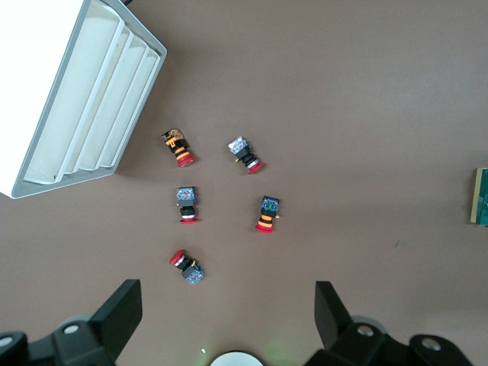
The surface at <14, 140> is 0.29 m above the table.
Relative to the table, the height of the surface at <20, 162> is 0.29 m.
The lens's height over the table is 0.64 m.
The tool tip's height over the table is 0.49 m.
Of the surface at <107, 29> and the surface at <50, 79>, the surface at <50, 79> is higher.
